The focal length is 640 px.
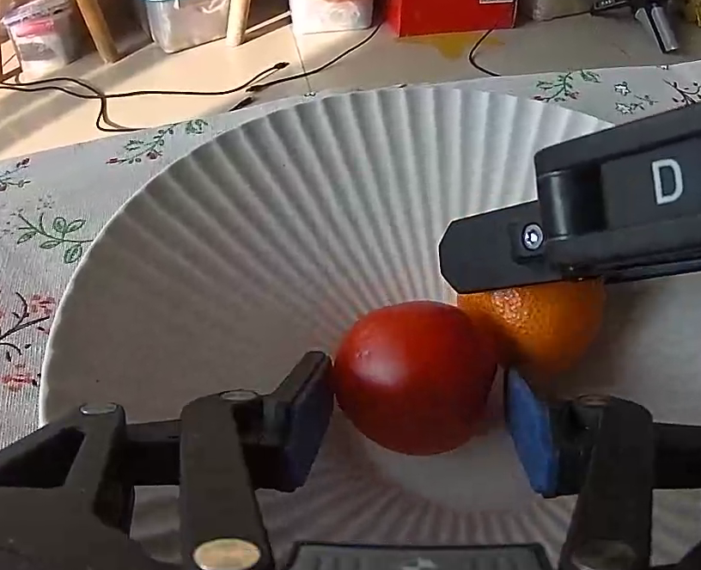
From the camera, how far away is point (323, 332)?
18.2cm

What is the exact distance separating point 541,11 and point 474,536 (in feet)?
3.728

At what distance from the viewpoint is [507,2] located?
3.320 feet

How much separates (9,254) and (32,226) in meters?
0.016

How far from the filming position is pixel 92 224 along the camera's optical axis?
8.96 inches

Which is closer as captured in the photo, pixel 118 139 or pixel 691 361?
pixel 691 361

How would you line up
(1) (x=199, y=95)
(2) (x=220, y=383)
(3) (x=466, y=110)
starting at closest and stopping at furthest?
(2) (x=220, y=383)
(3) (x=466, y=110)
(1) (x=199, y=95)

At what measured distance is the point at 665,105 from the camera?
285 mm

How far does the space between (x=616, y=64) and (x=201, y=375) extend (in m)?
1.031

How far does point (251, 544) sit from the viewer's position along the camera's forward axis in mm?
67

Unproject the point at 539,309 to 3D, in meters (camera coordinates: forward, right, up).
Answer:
(0.150, 0.045, -0.006)

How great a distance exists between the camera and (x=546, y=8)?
1.068 m

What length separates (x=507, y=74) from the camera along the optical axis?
3.106ft

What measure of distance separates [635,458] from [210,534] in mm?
56

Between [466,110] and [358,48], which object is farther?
[358,48]

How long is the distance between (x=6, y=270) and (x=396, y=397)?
0.508 ft

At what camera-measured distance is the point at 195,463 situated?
85 millimetres

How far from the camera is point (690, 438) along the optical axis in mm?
89

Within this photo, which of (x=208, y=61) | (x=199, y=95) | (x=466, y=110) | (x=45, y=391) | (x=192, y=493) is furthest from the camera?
(x=208, y=61)

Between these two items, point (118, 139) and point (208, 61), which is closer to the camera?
point (118, 139)

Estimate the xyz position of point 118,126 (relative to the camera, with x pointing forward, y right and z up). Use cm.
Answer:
(85.2, -33.4, 21.7)

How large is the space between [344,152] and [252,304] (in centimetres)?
6.1

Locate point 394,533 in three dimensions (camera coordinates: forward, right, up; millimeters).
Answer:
(142, 9, -58)
